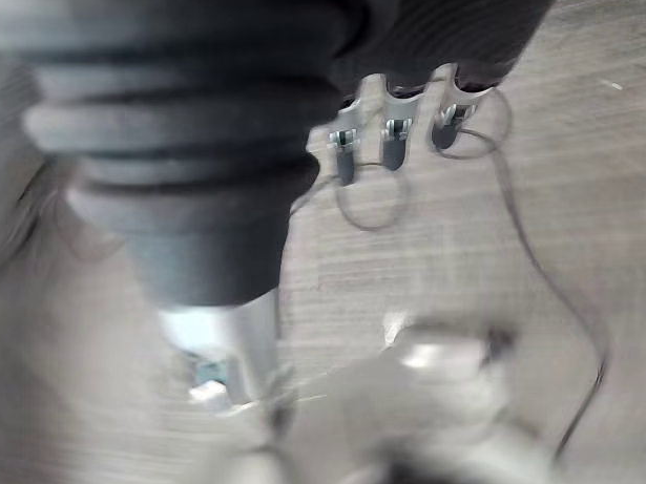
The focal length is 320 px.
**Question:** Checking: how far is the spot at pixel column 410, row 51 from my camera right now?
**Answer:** 139 mm

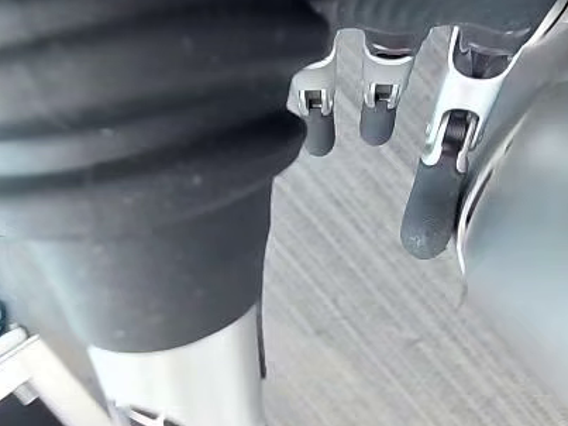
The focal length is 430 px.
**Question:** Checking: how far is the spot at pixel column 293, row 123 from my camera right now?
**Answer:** 66 mm

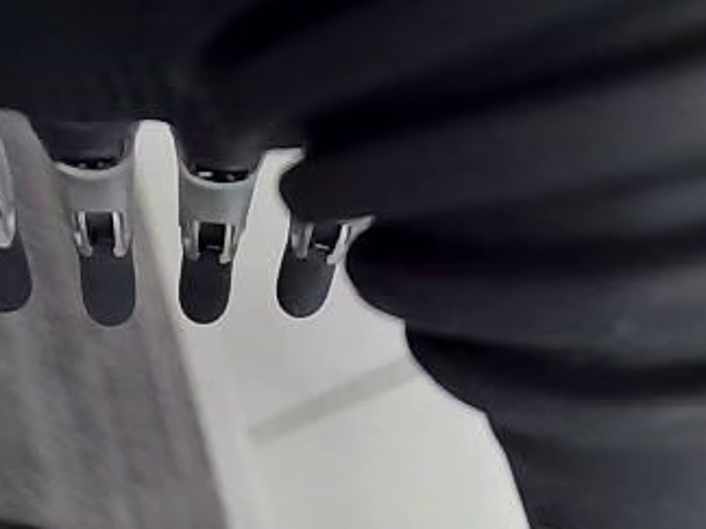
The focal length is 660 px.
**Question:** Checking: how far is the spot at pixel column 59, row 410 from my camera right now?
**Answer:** 560 mm

